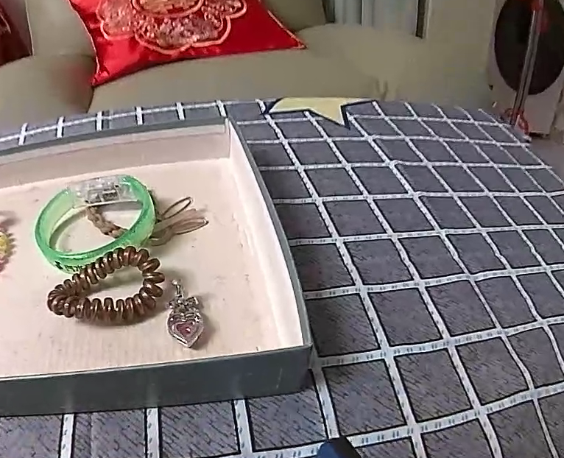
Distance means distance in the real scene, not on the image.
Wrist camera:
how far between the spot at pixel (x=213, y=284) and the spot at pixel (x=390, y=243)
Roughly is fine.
119 millimeters
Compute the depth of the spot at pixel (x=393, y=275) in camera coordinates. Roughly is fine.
265 millimeters
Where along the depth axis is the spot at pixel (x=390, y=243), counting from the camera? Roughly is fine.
288 millimeters
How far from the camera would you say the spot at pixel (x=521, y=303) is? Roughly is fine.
261 millimeters
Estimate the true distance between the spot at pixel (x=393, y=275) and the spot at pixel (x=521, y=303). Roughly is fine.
91 millimeters
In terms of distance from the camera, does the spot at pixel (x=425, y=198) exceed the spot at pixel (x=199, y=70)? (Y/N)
N
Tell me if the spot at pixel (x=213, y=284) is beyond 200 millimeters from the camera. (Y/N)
Y
